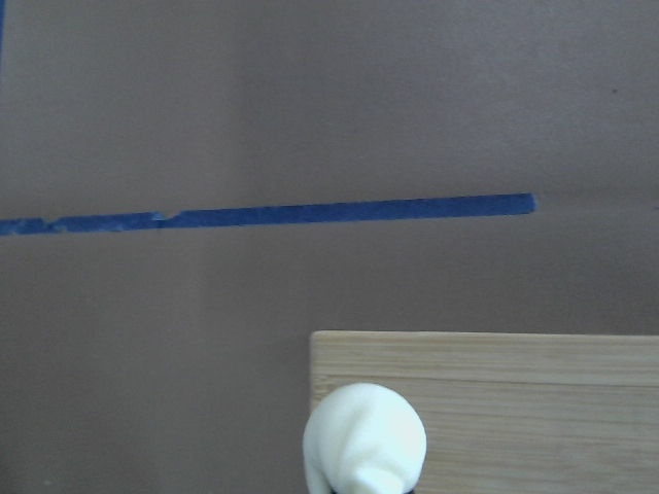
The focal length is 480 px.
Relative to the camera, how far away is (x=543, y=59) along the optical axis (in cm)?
23.3

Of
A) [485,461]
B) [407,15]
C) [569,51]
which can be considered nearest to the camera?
[485,461]

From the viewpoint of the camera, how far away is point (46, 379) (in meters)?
0.273

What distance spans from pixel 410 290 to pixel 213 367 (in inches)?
4.36

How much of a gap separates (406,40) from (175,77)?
5.28 inches

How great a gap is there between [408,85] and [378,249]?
0.284ft

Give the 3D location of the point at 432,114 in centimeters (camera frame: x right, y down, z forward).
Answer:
(5.2, -6.6, 24.2)

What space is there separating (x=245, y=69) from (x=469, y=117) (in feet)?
0.415

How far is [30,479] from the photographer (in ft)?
0.877

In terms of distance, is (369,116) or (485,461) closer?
(485,461)

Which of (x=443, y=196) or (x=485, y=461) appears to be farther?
(x=443, y=196)

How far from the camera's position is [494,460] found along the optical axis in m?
0.199

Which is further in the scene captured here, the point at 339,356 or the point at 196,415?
the point at 196,415

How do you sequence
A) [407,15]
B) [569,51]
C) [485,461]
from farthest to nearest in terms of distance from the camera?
1. [407,15]
2. [569,51]
3. [485,461]

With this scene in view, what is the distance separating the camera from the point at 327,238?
246mm

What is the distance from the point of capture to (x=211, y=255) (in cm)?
25.9

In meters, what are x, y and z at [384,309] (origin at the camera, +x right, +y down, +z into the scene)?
(0.027, 0.032, 0.235)

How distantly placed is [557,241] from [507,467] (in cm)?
10.2

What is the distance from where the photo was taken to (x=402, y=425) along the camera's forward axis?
0.142 meters

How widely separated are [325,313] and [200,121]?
131mm

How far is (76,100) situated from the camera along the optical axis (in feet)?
0.963

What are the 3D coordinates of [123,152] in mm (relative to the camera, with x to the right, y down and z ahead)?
(-122, -55, 281)

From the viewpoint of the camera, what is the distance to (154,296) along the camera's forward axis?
26.4 centimetres
